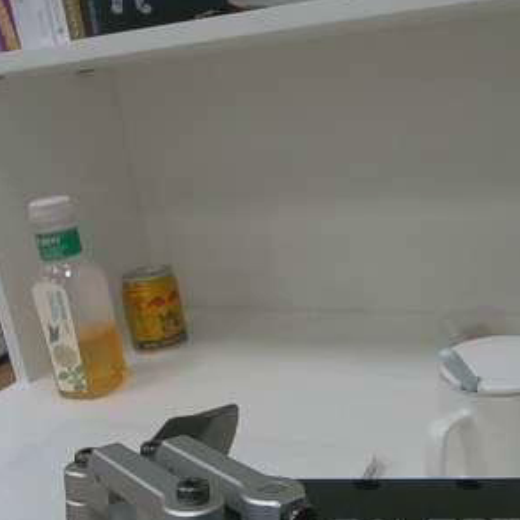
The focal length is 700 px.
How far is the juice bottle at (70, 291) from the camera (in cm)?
70.0
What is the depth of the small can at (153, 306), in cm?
80.5
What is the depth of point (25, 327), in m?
0.761
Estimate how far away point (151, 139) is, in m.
0.896
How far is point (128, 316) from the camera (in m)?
0.803
